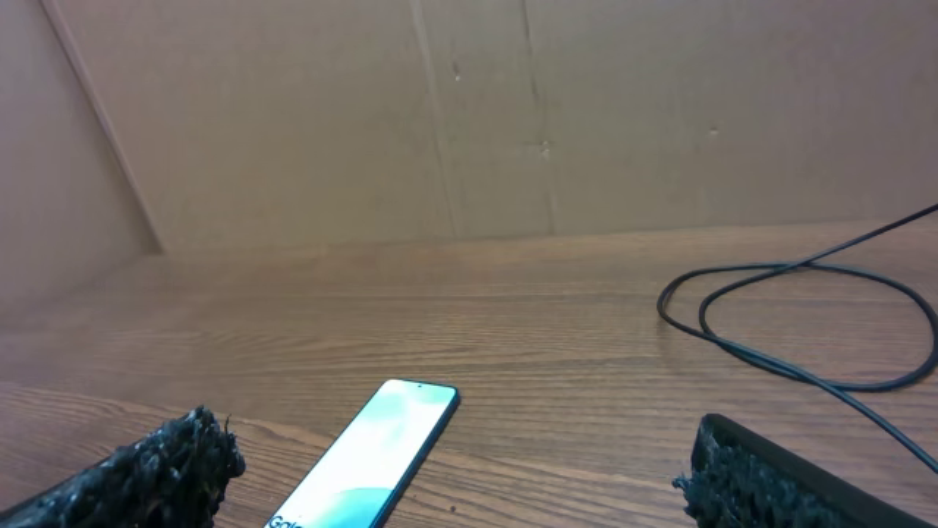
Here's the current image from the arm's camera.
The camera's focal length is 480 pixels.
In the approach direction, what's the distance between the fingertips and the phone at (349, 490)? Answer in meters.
0.153
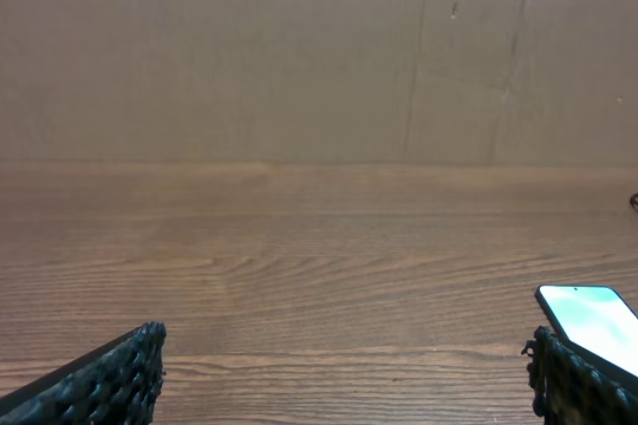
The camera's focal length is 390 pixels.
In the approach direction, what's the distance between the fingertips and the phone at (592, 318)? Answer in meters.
0.186
